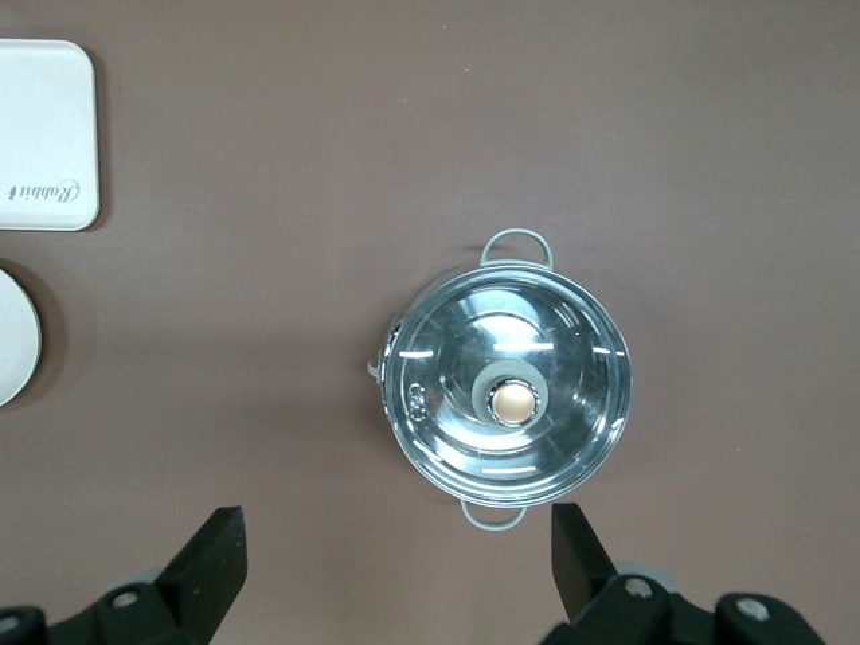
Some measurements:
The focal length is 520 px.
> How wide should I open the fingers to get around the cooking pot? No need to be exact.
238 millimeters.
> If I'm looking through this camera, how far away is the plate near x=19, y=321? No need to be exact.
633 millimeters.
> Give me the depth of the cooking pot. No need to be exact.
472 millimeters.
